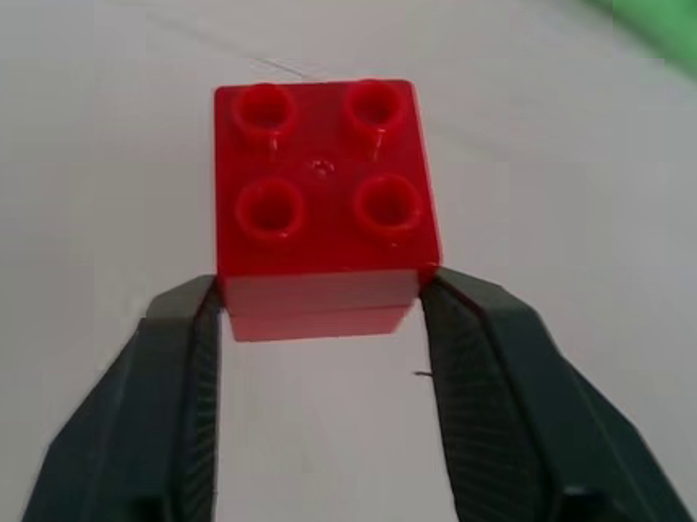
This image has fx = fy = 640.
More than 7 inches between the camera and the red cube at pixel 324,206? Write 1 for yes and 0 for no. 0
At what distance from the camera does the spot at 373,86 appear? ~3.8 inches
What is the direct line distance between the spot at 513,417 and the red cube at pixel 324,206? ~1.5 inches
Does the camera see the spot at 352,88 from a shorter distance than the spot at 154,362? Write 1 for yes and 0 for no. 0
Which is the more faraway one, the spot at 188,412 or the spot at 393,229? the spot at 393,229
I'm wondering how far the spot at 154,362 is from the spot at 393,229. ~1.4 inches
